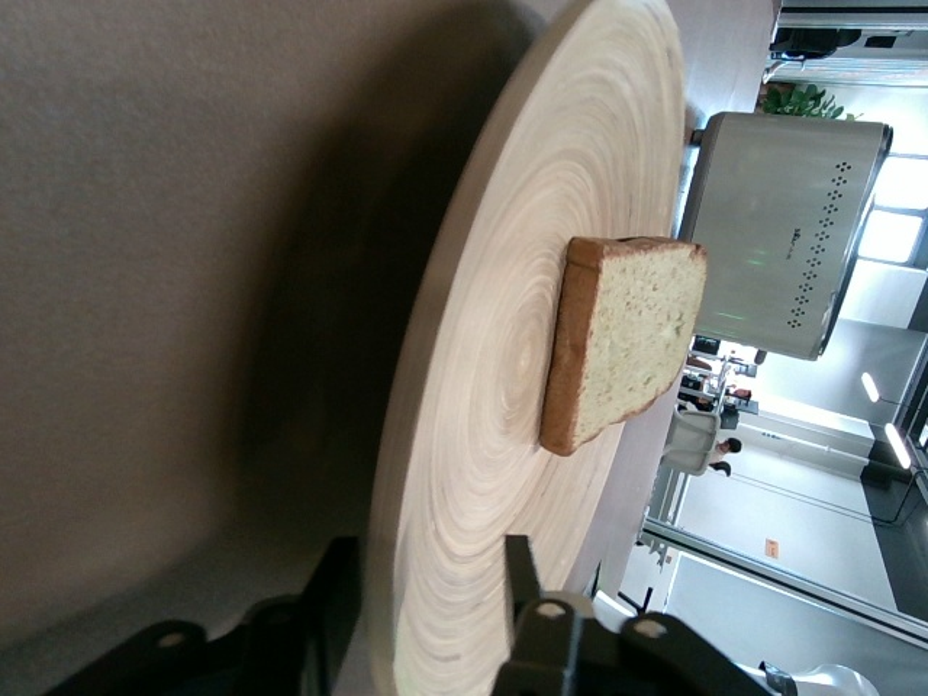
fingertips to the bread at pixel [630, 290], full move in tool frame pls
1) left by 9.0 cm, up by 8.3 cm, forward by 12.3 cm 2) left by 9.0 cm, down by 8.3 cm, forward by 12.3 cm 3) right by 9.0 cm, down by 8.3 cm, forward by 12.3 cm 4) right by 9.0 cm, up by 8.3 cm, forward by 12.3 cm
4
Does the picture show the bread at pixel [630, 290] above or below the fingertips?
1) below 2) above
2
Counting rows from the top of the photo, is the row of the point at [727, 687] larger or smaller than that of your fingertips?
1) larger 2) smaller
1
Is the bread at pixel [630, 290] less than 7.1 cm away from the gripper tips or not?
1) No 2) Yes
1
